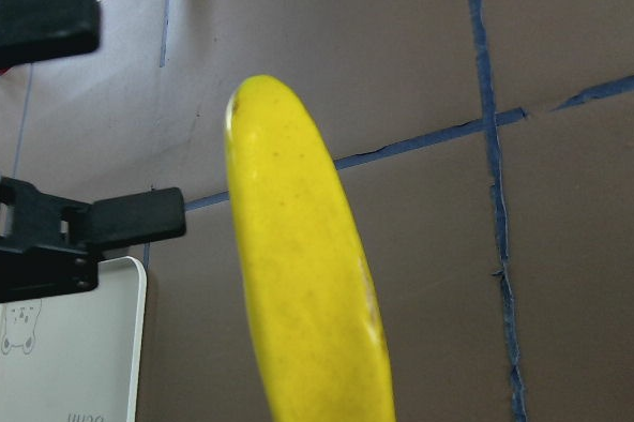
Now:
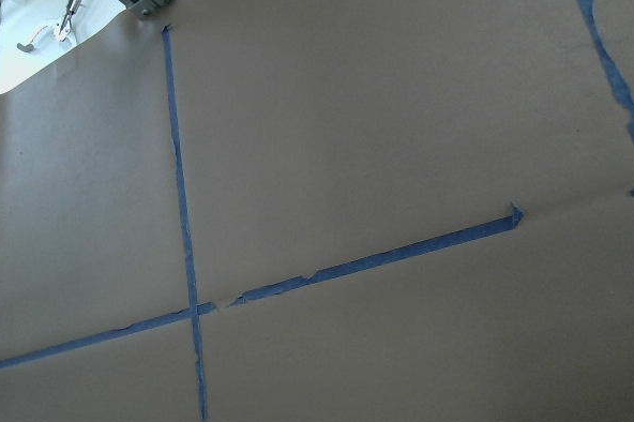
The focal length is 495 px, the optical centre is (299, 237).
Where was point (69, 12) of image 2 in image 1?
out of view
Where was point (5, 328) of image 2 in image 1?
[204, 164]
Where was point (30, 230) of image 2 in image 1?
[240, 56]
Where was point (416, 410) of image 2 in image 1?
out of view
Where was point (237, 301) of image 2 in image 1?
[570, 102]
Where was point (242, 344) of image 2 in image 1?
[577, 157]
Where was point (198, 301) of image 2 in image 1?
[498, 109]
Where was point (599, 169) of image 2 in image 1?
out of view
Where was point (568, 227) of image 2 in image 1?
out of view
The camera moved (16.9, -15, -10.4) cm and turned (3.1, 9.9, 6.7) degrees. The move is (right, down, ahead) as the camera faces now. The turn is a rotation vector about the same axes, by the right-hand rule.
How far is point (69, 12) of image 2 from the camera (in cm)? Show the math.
In image 1: out of view, so can't triangulate
Depth ≈ 86.3 cm
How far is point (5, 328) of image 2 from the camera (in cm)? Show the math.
In image 1: (204, 164)
Lens distortion: small
Without the rotation = (204, 164) rotated by (-3.1, -9.9, -6.7) degrees = (106, 205)
Shift in y = 205 − 328 = -123 px
Pixels from centre = 205 − 237 = -32 px
Depth = (focal length × move down − pixels from centre × move ahead) / shift = (495 × (-15) − (-32) × (-10.4)) / (-123) = (-7425 − 332.8) / (-123) = -7757.8 / (-123) = 63.1 cm
